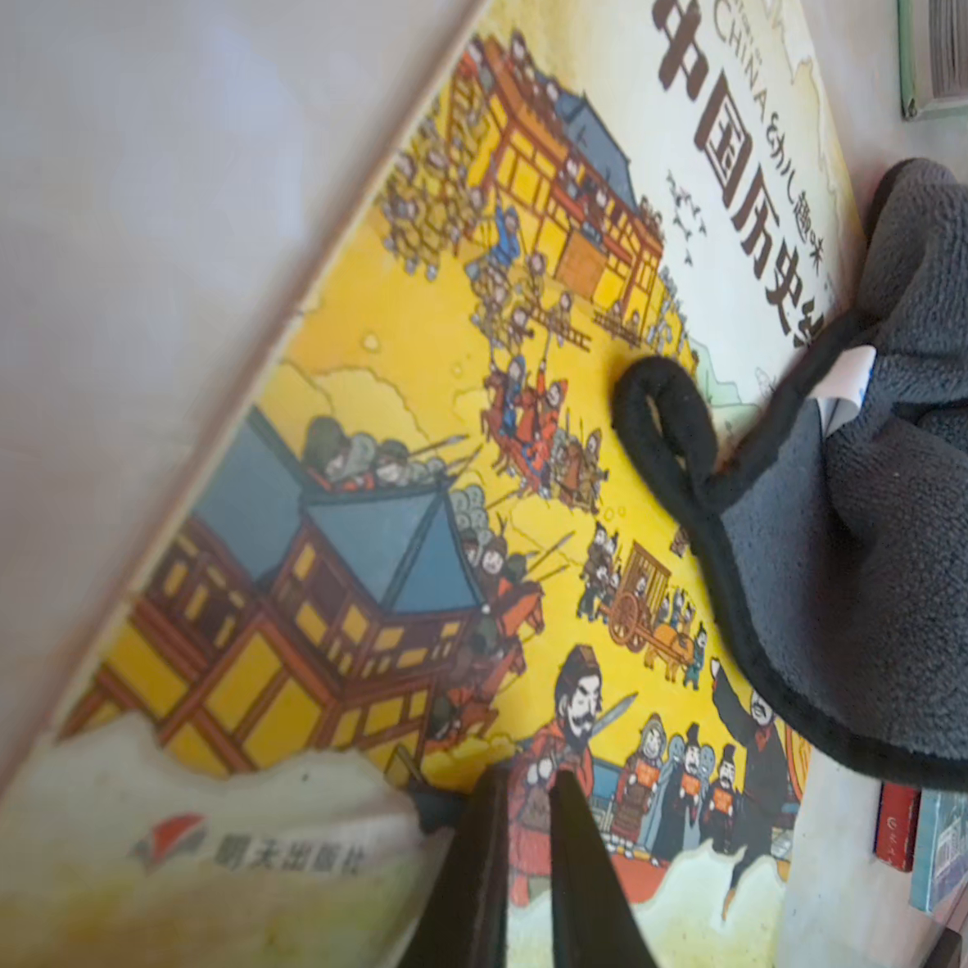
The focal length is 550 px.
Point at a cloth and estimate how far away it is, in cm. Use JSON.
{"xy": [843, 534], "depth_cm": 16.1}
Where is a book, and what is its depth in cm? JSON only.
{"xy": [902, 824], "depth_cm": 26.7}
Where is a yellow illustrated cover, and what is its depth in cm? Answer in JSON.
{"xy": [422, 602], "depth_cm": 8.8}
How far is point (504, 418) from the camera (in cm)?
9.6
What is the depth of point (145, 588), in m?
0.063
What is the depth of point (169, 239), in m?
0.062
